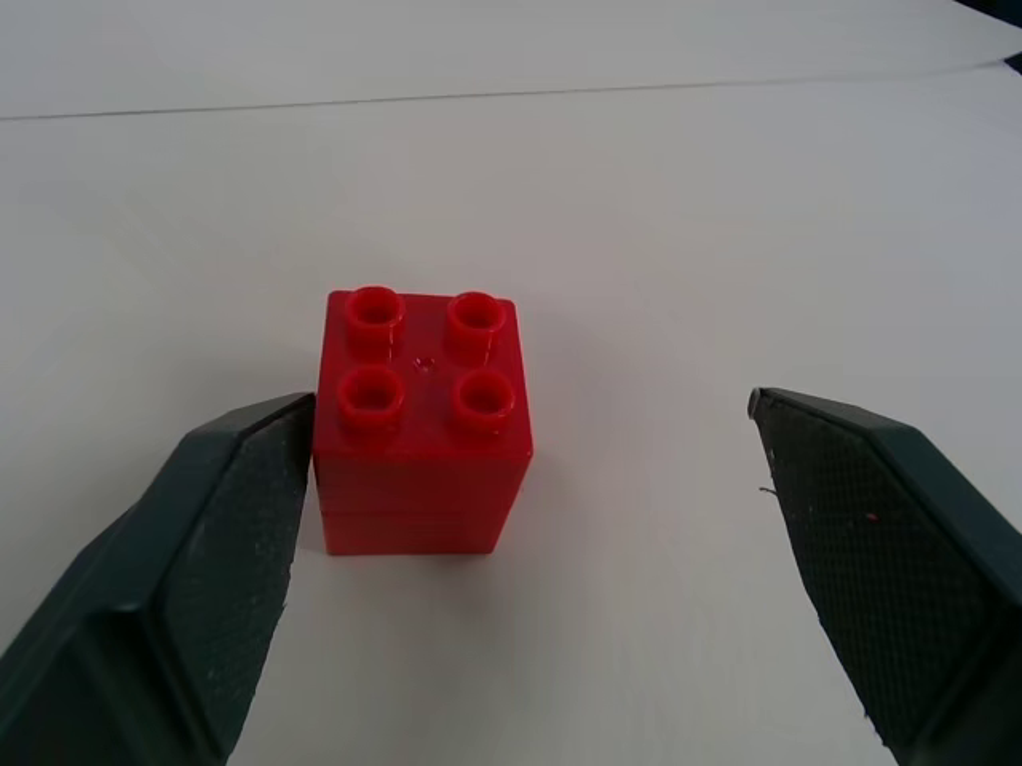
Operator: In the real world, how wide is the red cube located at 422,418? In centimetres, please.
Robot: 3
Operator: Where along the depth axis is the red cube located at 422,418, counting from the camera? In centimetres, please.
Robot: 9
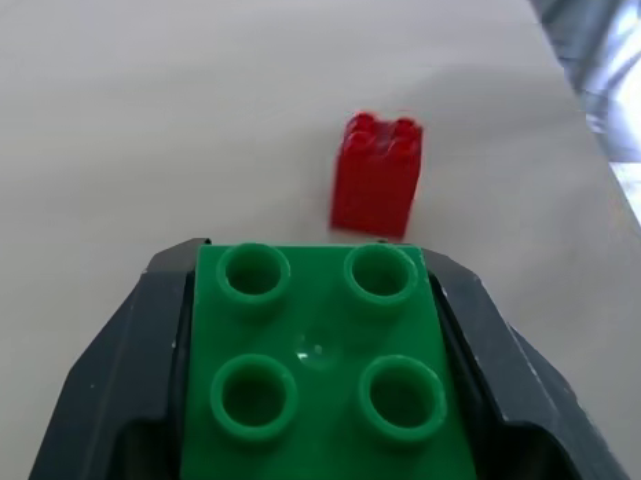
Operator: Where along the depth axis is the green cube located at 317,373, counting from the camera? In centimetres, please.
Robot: 7
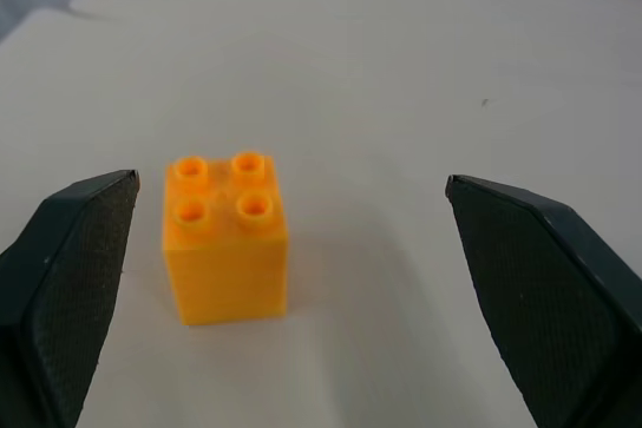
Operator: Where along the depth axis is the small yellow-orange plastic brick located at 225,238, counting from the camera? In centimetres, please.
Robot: 11
